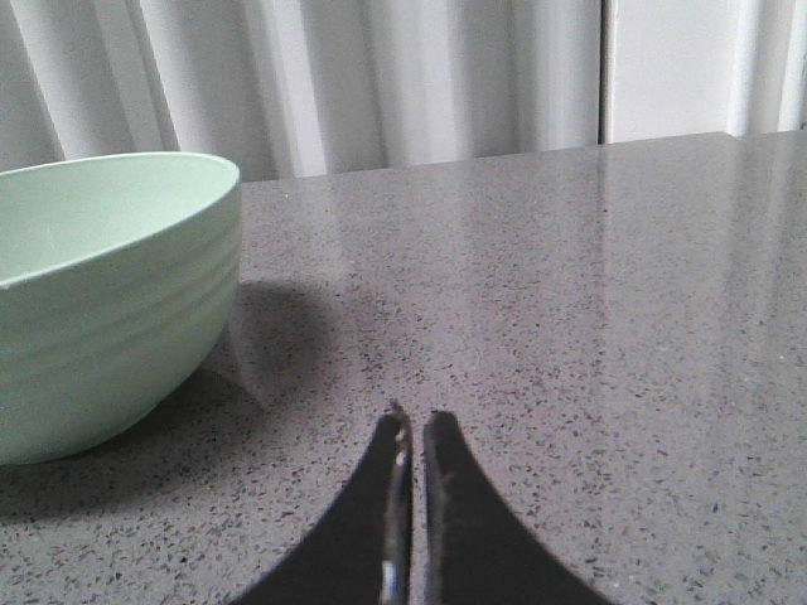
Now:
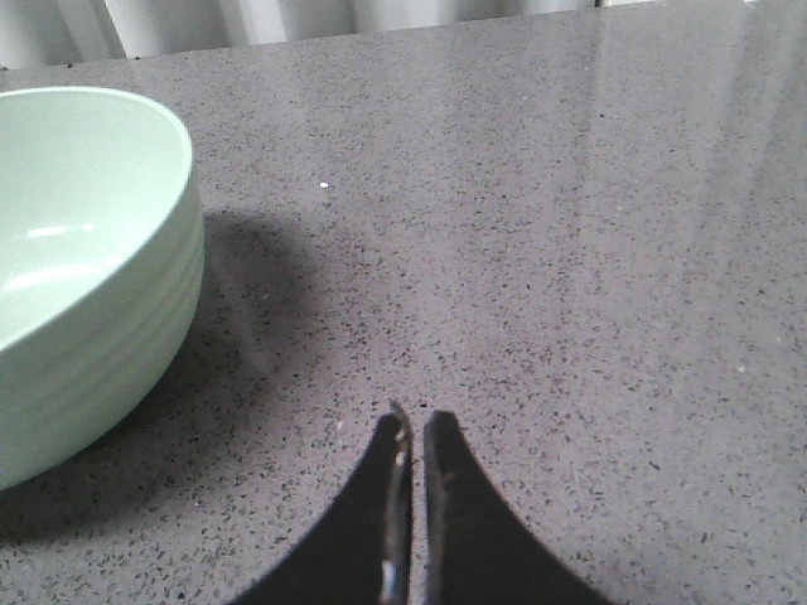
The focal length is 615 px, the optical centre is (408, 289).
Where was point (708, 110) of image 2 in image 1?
[703, 204]
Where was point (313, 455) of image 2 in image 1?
[325, 450]
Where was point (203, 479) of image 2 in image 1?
[217, 469]
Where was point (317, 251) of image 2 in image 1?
[341, 305]
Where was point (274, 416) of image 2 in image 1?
[290, 421]
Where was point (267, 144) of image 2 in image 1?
[303, 237]
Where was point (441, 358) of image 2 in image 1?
[453, 377]
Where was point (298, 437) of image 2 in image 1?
[311, 437]
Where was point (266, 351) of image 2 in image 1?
[287, 375]
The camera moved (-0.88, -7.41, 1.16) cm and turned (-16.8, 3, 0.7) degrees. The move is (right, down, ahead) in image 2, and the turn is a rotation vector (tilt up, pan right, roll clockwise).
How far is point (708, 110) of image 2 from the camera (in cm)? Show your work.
Same point in image 1: (703, 204)
Lens distortion: small
Without the rotation = (703, 204) rotated by (16.8, -3, -0.7) degrees = (686, 7)
Shift in y = 7 - 110 = -103 px
Pixels from centre = 7 - 289 = -282 px
Depth = (focal length × move down - pixels from centre × move ahead) / shift = (615 × (-7.41) - (-282) × 1.16) / (-103) = (-4557.15 - (-327.12)) / (-103) = -4230.03 / (-103) = 41.1 cm
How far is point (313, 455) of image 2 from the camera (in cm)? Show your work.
Same point in image 1: (325, 450)
Lens distortion: small
Without the rotation = (325, 450) rotated by (16.8, -3, -0.7) degrees = (296, 268)
Shift in y = 268 - 455 = -187 px
Pixels from centre = 268 - 289 = -21 px
Depth = (focal length × move down - pixels from centre × move ahead) / shift = (615 × (-7.41) - (-21) × 1.16) / (-187) = (-4557.15 - (-24.36)) / (-187) = -4532.79 / (-187) = 24.2 cm
